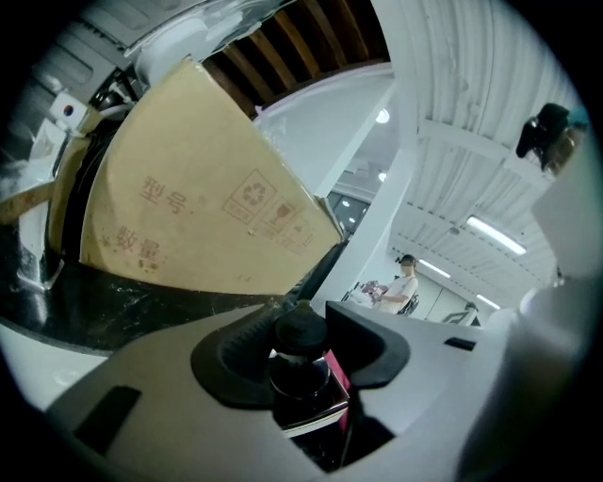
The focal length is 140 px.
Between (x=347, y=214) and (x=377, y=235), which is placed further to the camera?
(x=347, y=214)

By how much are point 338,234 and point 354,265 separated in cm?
94.3

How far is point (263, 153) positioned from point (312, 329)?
195 millimetres

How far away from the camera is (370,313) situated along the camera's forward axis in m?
0.071

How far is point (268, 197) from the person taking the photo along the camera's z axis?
204 millimetres

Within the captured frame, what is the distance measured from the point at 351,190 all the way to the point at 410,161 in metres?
4.166

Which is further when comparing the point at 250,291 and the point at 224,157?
the point at 250,291

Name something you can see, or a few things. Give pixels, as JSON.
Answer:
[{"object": "person", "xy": [402, 280]}]

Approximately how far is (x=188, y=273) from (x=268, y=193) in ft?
0.581

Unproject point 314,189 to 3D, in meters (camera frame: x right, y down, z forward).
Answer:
(0.071, -0.219, 0.648)

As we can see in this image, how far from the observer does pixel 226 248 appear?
0.681 ft

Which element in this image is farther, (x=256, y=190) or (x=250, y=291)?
(x=250, y=291)

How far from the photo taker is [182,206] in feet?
0.454

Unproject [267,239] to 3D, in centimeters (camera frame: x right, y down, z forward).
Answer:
(-5.7, 0.7, 24.9)

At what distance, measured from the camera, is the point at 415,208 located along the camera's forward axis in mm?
2484

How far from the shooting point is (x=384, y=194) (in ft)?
4.292

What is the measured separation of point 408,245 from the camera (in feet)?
13.099

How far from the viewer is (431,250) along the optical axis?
336.0cm
